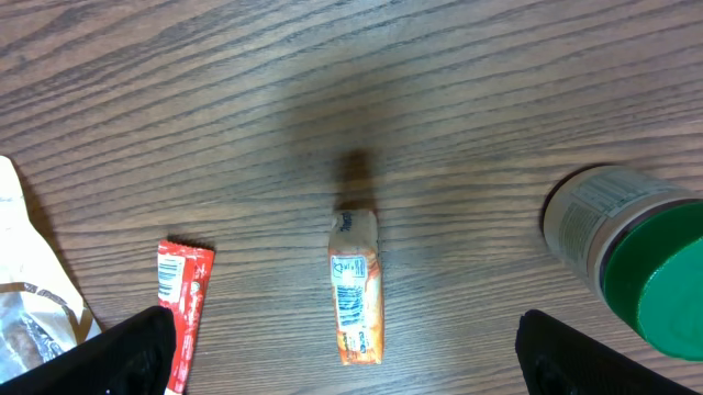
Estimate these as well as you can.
[request] A gripper starting at the camera moves straight at a fixed speed. Which of the red stick packet @ [183, 261] or the green lid takes more time to reach?
[reply] The red stick packet
[request] If a depth map placed the green lid at the distance where the red stick packet @ [183, 261] really is, would the mapped distance for the green lid be too low or too high?
[reply] Too high
[request] To find the red stick packet @ [183, 261] in the image after spotting the jar, should I look left or right?
[reply] Left
[request] Would it be wrong to say the jar is in the right half of the picture?
[reply] No
[request] After a horizontal mirror of the image, is the red stick packet @ [183, 261] found to the left or right of the green lid?
[reply] Right
[request] Should the operator aim the camera further left or right to push the green lid out of the frame sooner?
[reply] Left
